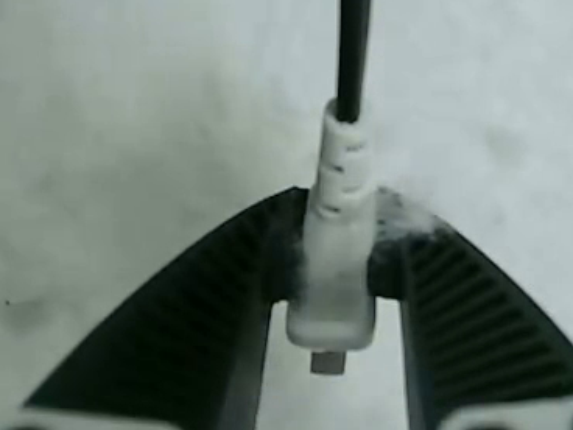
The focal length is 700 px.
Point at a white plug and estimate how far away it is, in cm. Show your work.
Location: (330, 312)
Opposite edges: (303, 223), (374, 235)
Size in pixels = √((374 − 303)² + (235 − 223)²) = 72 px
Physical size ≈ 1.2 cm
Distance = focal length × physical size / size in pixels = 700 × 1.2 / 72 = 11.7 cm
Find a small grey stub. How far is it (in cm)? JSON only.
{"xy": [330, 366], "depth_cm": 13.8}
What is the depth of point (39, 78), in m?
0.182
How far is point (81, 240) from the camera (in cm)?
17.6
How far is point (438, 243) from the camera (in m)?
0.120
